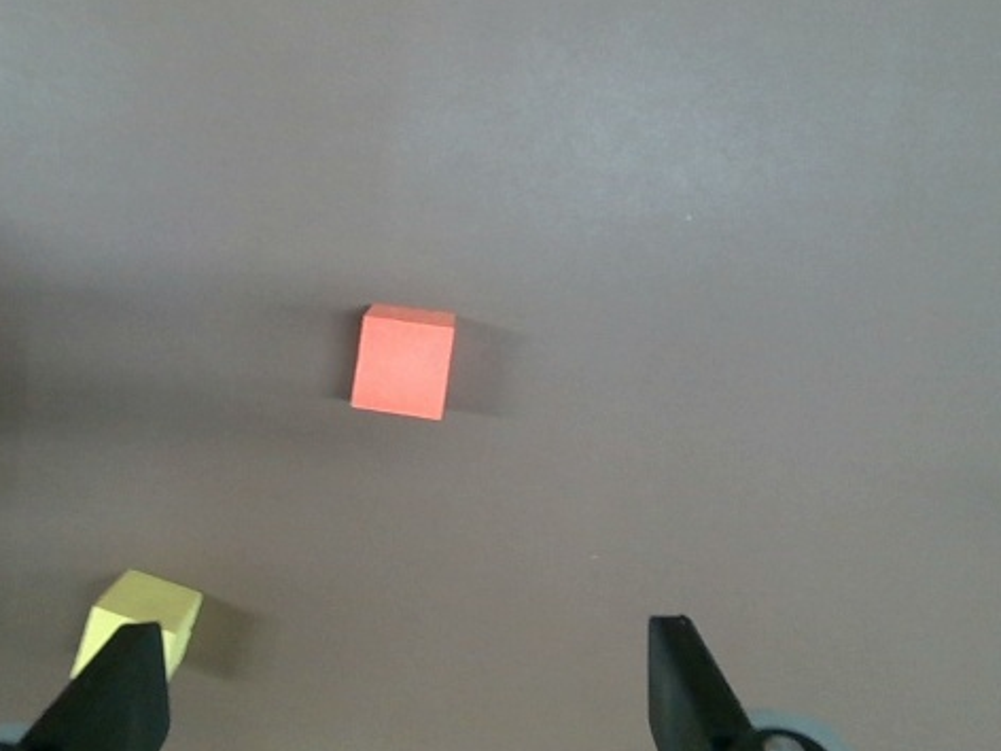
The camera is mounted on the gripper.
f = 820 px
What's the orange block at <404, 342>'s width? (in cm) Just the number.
5.7
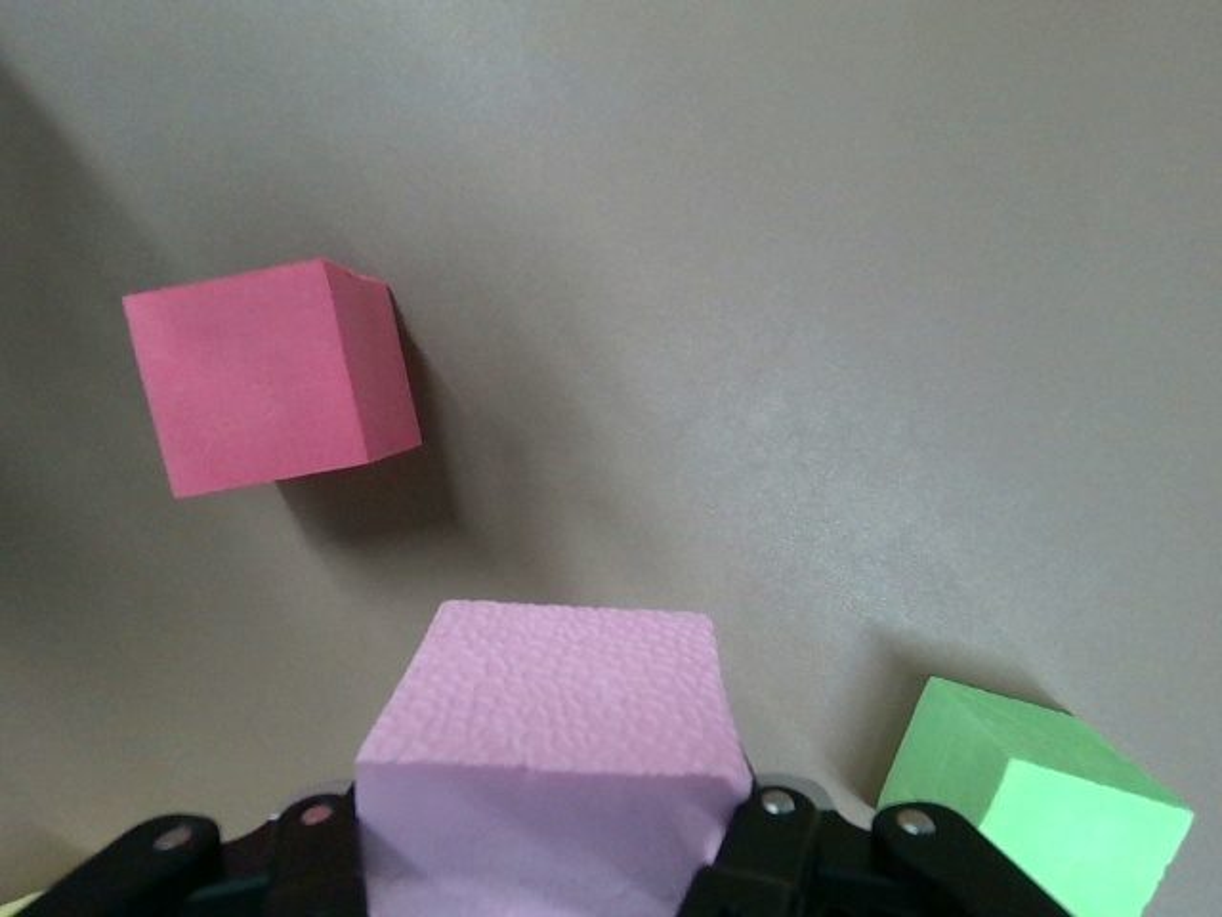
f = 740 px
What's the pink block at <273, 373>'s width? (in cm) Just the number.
7.7
